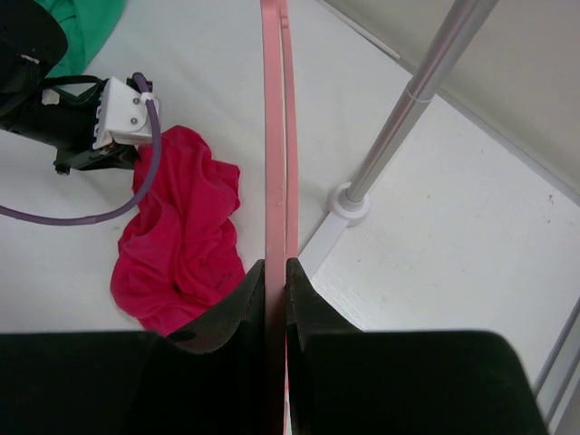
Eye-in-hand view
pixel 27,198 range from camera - 46.9 centimeters.
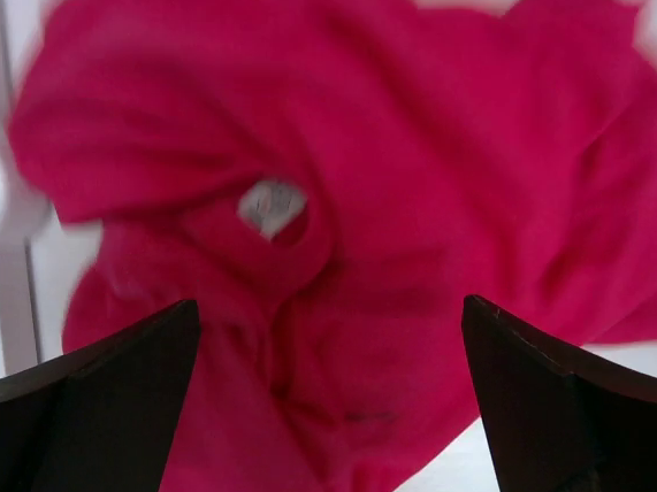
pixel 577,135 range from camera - 18.7 centimeters.
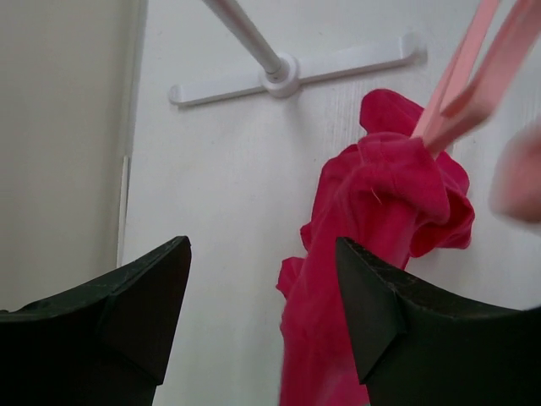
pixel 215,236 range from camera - 50.3 centimeters.
